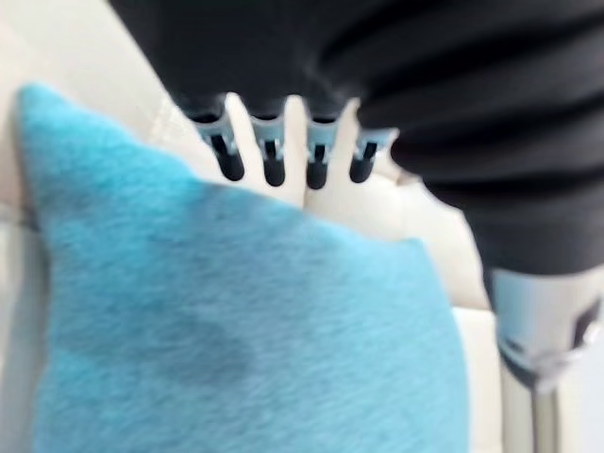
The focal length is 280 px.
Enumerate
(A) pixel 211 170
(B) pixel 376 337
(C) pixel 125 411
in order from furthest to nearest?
(A) pixel 211 170 → (B) pixel 376 337 → (C) pixel 125 411

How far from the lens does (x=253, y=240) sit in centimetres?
11.9

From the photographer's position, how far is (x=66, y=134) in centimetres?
10.0

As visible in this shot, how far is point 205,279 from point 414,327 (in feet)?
0.312

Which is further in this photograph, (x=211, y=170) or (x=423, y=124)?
(x=211, y=170)

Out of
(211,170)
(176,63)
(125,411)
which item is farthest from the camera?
(211,170)

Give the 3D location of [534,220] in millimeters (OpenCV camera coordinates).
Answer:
(61, -4, 78)

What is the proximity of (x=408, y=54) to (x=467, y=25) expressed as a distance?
0.011m

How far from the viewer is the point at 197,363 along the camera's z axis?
0.322 ft

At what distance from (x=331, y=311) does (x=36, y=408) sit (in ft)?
0.356

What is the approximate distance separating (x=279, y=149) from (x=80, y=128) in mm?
78

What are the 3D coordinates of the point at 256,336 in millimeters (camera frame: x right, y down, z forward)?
(-20, 37, 105)

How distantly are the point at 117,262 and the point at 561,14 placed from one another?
13.2cm

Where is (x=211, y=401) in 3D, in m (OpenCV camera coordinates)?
(-0.033, 0.056, 0.096)

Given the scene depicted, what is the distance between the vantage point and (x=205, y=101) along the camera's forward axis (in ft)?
0.277

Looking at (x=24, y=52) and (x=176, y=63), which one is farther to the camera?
(x=24, y=52)

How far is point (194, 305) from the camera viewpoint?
10.5 centimetres

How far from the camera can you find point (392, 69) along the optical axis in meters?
0.061

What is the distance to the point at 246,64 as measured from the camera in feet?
0.226

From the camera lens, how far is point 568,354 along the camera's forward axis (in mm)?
122

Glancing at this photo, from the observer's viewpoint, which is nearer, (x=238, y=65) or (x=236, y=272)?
(x=238, y=65)

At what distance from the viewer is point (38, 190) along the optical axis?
9.9 centimetres
